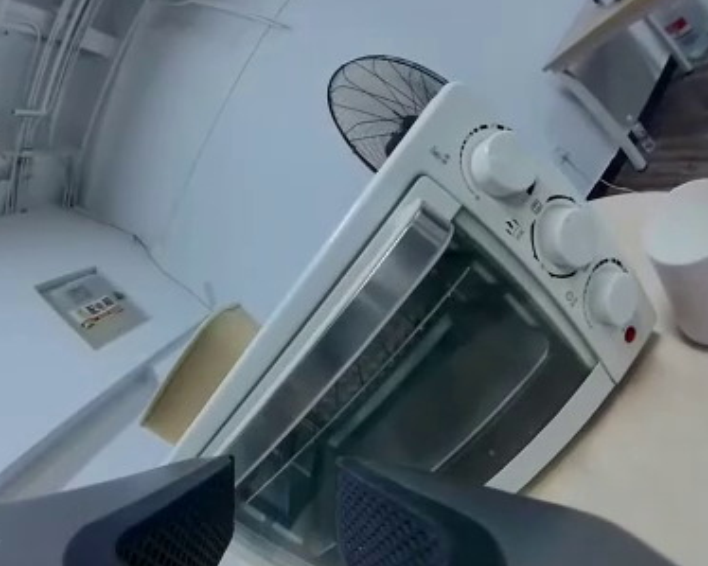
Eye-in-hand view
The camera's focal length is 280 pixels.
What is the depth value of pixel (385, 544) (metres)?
0.067 m from the camera.
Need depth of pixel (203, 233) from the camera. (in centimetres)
167.9 cm or so.
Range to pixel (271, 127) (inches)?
Around 59.2 in.
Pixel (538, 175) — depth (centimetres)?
Pixel (538, 175) sits about 17.3 cm away.
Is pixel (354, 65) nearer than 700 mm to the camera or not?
No.
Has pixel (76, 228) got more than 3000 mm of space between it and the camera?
No.
